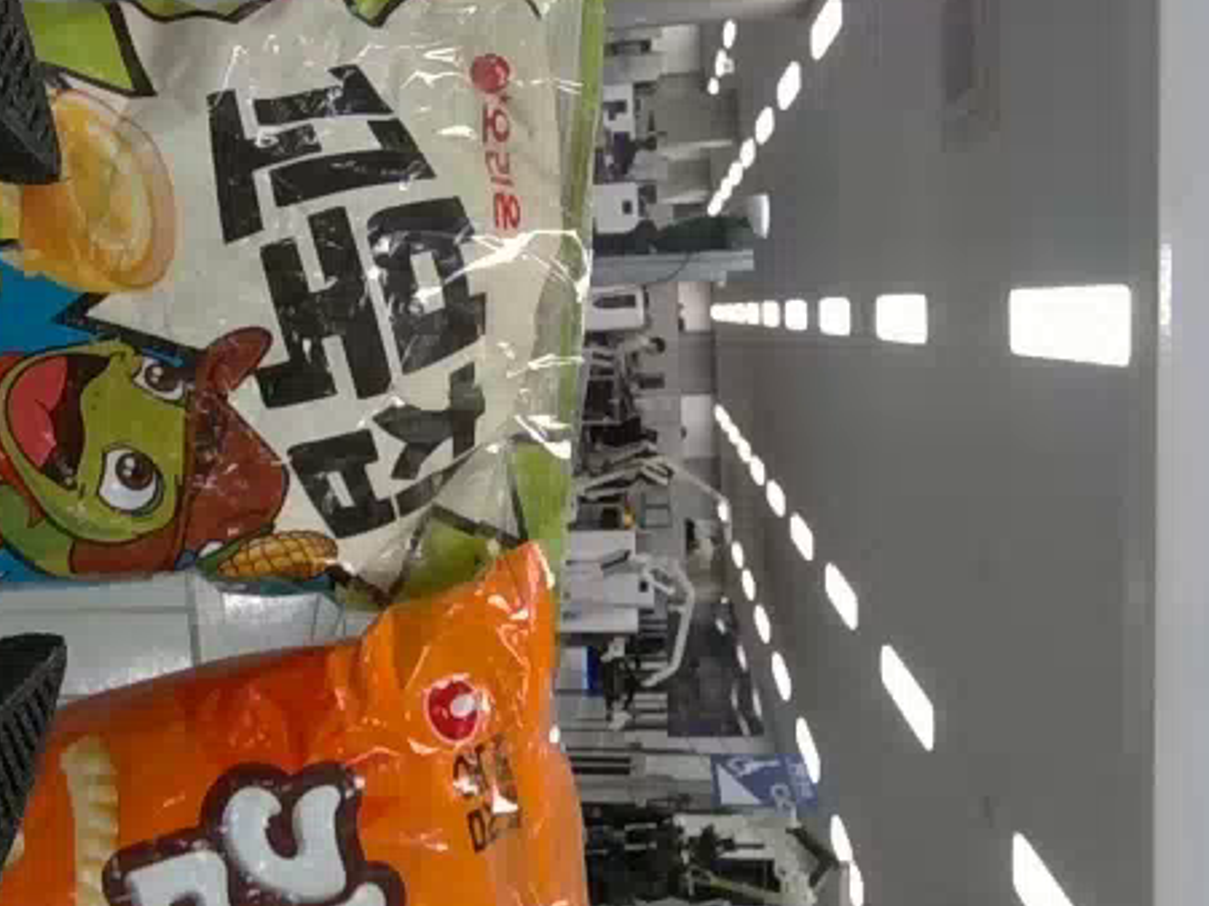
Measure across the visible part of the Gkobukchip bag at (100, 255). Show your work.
Physical size ~ 13.0 cm
Edges: (90, 5), (115, 575)
Apparent size = sqrt((115 - 90)**2 + (575 - 5)**2) = 571 px
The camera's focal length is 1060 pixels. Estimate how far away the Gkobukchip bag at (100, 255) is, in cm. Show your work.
Depth = focal length * physical size / apparent size = 1060 * 13.0 / 571 = 24.1 cm
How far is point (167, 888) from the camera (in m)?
0.228
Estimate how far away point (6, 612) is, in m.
0.307
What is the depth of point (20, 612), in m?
0.306
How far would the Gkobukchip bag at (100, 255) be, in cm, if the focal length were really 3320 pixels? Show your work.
Depth = focal length * physical size / apparent size = 3320 * 13.0 / 571 = 75.6 cm
